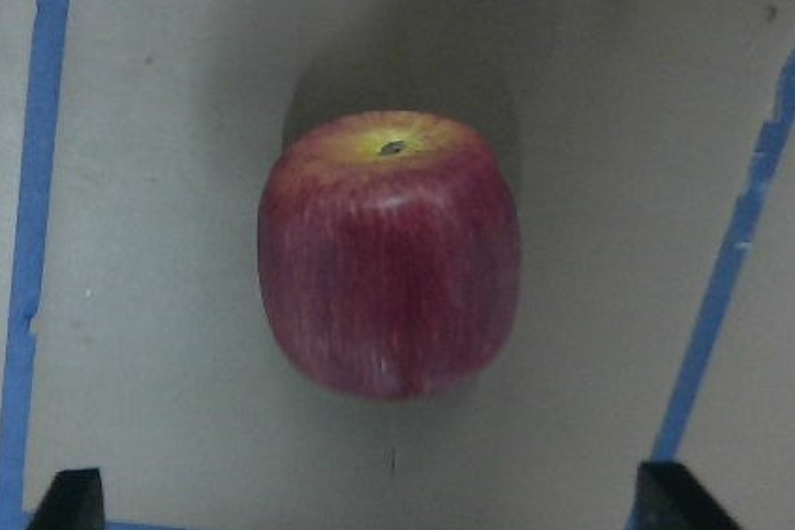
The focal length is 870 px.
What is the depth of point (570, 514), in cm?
29.5
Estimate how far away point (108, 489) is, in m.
0.283
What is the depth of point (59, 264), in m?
0.259
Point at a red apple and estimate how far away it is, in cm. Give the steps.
Position in the image: (389, 241)
Opposite edges: (389, 111), (389, 397)
Span in pixels = 397 − 111 = 286 px
Actual span ≈ 7.9 cm
Distance = focal length × actual span ÷ span in pixels = 870 × 7.9 ÷ 286 = 24.0 cm
